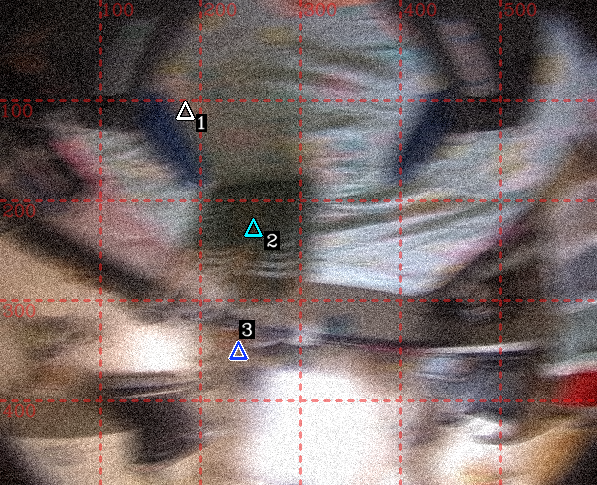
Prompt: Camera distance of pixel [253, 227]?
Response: Approx. 28.5 centimeters

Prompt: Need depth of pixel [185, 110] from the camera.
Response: Approx. 20.0 centimeters

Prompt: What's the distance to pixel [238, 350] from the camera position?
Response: Approx. 216.2 centimeters

